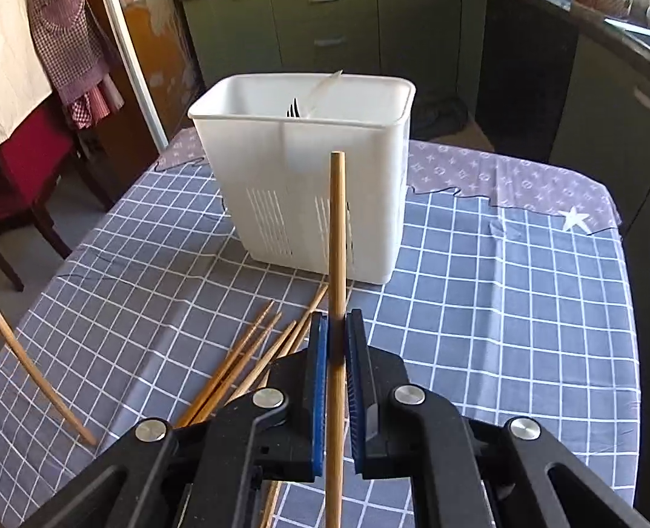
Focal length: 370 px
Compute the depth of the spot at pixel 474,164 in camera coordinates. Give it in inches. Leave out the unit. 15.3
Work out how far the spot at pixel 114,8 is from the camera's viewpoint. Give it in inches. Leave out the unit. 31.9
what's the real distance the spot at pixel 474,164 to the spot at pixel 519,305
Give it in inches. Leave out the unit. 7.4
I'd like the distance from the camera to the spot at pixel 613,378. Give it in inches. Leave out the unit. 8.6
Which has the larger depth value, the spot at pixel 112,44 or the spot at pixel 134,194? spot at pixel 112,44
The spot at pixel 134,194 from the spot at pixel 112,44, distance, in inches? Leave out the unit. 35.9
Where along the depth axis is the spot at pixel 161,444, counting from the camera, in inches? Leave out the unit. 2.6
Estimate the distance that separates the spot at pixel 613,378 and the spot at pixel 114,8. Give it in inches. Leave out the unit. 54.0
